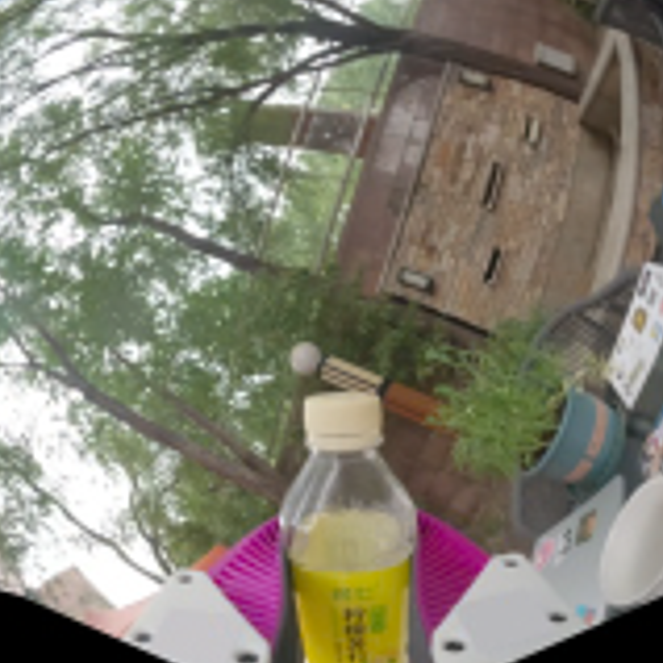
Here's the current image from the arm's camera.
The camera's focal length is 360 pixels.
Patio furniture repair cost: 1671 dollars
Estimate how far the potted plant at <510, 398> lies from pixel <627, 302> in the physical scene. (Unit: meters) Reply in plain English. ~0.53 meters
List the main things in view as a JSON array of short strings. ["bottle of yellow drink", "magenta and white gripper", "potted plant", "trees", "brick and stone building", "lamp post with a round globe", "sticker-covered items", "rounded white object"]
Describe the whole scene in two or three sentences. A clear bottle of yellow drink with a pale cap stands between the magenta, ribbed fingers of a gripper with white parts. The view is tilted sideways and shows an outdoor area with leafy trees, a brick and stone building, and a globe-topped lamp post. On the right there is a green plant in a blue-grey pot, near some sticker-covered items and a rounded white object.
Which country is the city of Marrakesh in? Morocco
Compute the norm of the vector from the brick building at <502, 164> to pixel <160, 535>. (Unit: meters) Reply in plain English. 5.04 meters or so.
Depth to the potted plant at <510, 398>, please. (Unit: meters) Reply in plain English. 0.55 meters from the camera.
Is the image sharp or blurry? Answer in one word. Blurry
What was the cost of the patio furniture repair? 1671 dollars
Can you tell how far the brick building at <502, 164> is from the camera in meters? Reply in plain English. Approximately 2.83 meters.
